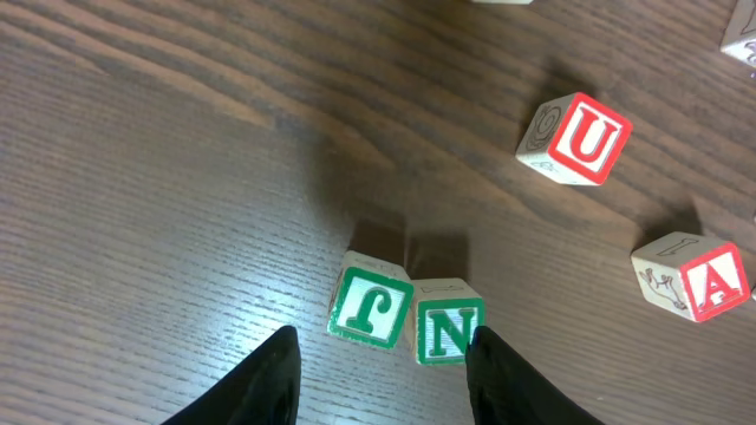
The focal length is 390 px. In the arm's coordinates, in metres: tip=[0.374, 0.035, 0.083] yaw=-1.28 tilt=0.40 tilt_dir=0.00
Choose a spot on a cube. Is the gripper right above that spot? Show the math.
Cube: at (371, 299)
Where the gripper would land: (359, 284)
Offset right in the image ≈ 0.005 m
Offset up in the image ≈ -0.006 m
Image right, in the arm's axes = (cos(yaw), sin(yaw)) = (cos(-1.28), sin(-1.28)) = (0.287, -0.958)
Image up, in the arm's axes = (-sin(yaw), cos(yaw)) = (0.958, 0.287)
Move = offset right * image right + offset up * image up = 0.005 * (0.287, -0.958) + (-0.006) * (0.958, 0.287) = (-0.004, -0.007) m
New position = tip + move = (0.374, 0.035) + (-0.004, -0.007) = (0.370, 0.028) m
Length of the move = sqrt((-0.004)^2 + (-0.007)^2) = 0.008 m
Lined up (within 0.02 m)? 0.008 < 0.02, so yes
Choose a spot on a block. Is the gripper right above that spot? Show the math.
Block: at (573, 142)
Where the gripper would land: (359, 284)
Offset right in the image ≈ 0.090 m
Offset up in the image ≈ 0.060 m
Image right, in the arm's axes = (cos(yaw), sin(yaw)) = (cos(-1.28), sin(-1.28)) = (0.287, -0.958)
Image up, in the arm's axes = (-sin(yaw), cos(yaw)) = (0.958, 0.287)
Move = offset right * image right + offset up * image up = 0.090 * (0.287, -0.958) + 0.060 * (0.958, 0.287) = (0.083, -0.069) m
New position = tip + move = (0.374, 0.035) + (0.083, -0.069) = (0.457, -0.034) m
Length of the move = sqrt(0.083^2 + (-0.069)^2) = 0.108 m
Lined up (within 0.02 m)? 0.108 >= 0.02, so no
